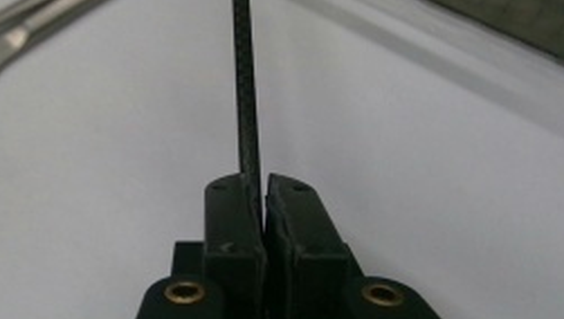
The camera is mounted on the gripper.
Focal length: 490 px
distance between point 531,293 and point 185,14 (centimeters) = 16.4
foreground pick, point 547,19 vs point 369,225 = point 369,225
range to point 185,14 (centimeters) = 21.1
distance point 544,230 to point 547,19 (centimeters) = 7.7
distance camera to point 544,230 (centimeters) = 16.8
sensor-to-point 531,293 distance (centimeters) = 15.8
